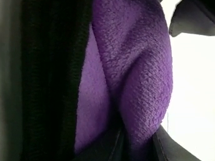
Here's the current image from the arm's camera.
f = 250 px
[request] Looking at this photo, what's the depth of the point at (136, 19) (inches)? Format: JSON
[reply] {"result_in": 4.6}
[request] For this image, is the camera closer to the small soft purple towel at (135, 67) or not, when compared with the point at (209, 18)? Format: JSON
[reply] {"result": false}
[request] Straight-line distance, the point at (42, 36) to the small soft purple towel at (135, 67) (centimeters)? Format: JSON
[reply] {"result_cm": 4.2}
